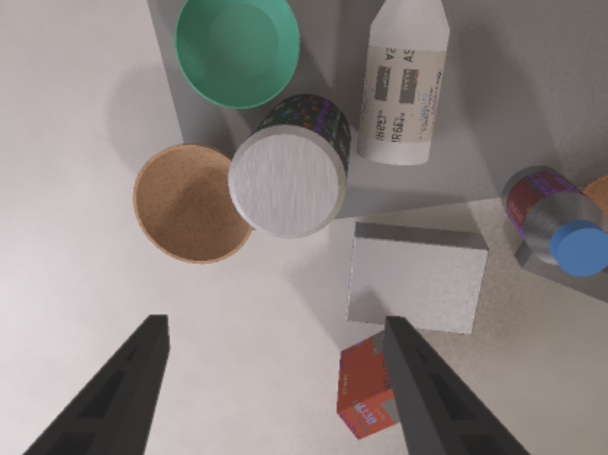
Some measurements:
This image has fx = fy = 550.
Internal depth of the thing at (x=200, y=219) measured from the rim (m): 0.045 m
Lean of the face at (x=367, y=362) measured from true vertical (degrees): 0°
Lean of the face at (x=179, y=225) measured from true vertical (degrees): 34°
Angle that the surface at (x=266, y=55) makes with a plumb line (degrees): 89°
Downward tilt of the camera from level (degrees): 68°
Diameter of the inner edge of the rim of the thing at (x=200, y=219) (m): 0.086 m
